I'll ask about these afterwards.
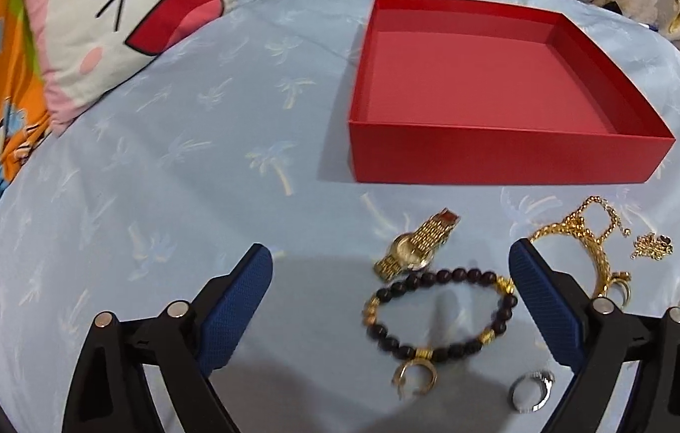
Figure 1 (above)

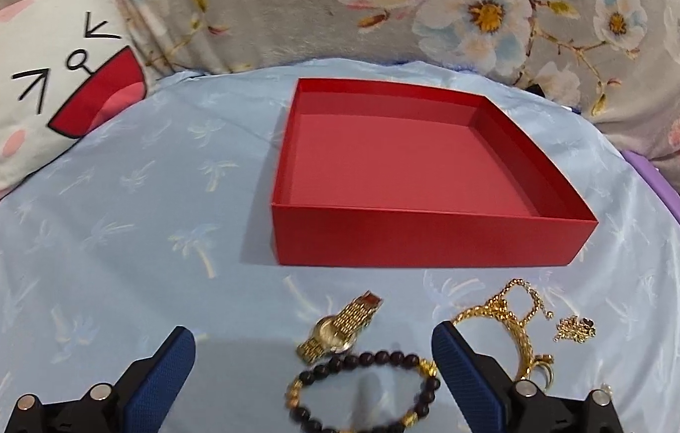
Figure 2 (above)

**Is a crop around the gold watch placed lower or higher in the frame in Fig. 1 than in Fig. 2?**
higher

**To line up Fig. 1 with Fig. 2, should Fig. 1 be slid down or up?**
down

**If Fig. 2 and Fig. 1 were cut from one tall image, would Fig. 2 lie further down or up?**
up

